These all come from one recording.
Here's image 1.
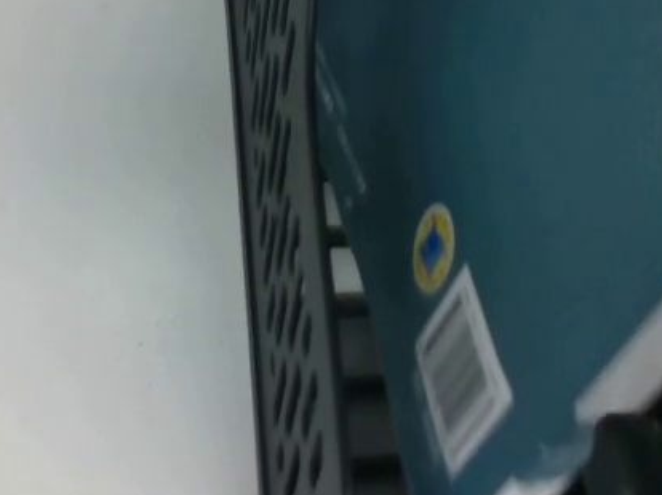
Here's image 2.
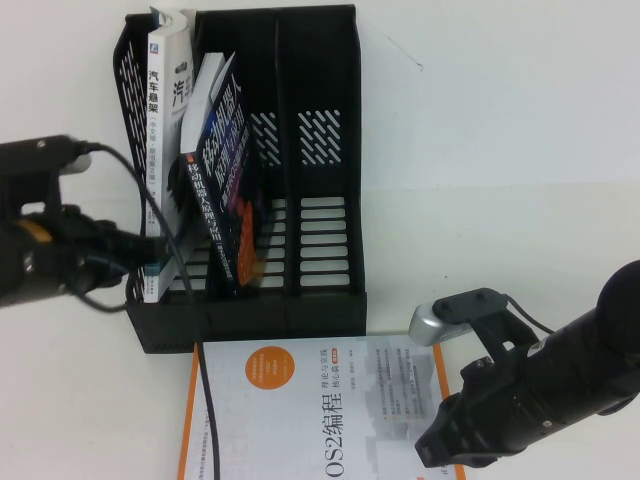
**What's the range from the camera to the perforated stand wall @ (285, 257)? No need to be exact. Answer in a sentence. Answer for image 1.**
The camera is 27 cm from the perforated stand wall @ (285, 257).

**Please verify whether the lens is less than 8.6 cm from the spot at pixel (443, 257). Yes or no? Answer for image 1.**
no

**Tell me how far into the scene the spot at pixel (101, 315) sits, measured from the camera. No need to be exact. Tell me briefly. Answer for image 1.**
Somewhere near 32 cm.

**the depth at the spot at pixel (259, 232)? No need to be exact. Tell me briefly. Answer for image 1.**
Estimated at 31 cm.

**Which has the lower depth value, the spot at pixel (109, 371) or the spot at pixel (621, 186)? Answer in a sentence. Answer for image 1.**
That's the spot at pixel (621, 186).

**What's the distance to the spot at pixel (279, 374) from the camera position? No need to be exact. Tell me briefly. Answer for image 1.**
Roughly 28 cm from the viewpoint.

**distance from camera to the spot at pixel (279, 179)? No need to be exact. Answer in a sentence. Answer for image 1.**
It's roughly 28 cm from the lens.

